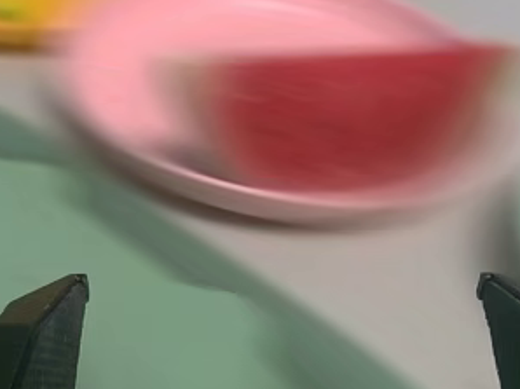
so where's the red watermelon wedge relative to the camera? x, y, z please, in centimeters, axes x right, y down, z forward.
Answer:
(2.5, -4.9, 25.1)
